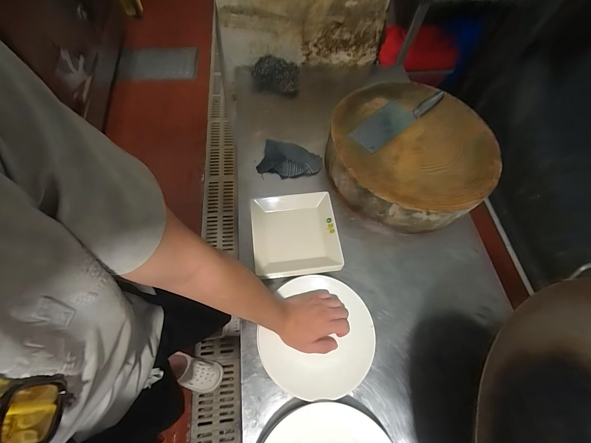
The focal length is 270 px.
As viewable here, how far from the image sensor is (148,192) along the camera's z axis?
25.7 cm

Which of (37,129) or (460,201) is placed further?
(460,201)

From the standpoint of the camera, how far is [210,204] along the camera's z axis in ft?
5.710

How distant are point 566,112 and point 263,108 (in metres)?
1.582

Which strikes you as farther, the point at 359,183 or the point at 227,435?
the point at 227,435

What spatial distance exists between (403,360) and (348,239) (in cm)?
27.7

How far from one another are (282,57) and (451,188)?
714mm

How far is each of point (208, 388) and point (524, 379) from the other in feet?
3.783

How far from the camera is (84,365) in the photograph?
0.818 ft

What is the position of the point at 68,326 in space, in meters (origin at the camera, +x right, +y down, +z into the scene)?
(-0.190, 0.088, 0.226)

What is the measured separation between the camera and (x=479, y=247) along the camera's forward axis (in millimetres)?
685

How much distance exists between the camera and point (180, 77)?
2.355 meters

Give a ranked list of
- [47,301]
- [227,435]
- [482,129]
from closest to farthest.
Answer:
[47,301], [482,129], [227,435]

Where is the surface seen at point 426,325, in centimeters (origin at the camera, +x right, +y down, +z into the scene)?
(28.1, 22.4, 57.9)

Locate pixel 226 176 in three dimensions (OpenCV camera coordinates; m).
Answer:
(-0.445, -0.289, 1.747)

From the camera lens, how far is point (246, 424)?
0.487m

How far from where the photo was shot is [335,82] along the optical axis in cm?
96.9

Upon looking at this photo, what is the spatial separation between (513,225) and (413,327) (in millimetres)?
1456

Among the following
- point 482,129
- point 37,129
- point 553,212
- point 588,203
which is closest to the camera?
point 37,129

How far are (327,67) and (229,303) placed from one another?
89.2 centimetres

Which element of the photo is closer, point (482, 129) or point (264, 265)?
point (264, 265)

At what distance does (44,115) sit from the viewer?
6.67 inches

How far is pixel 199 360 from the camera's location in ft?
4.092
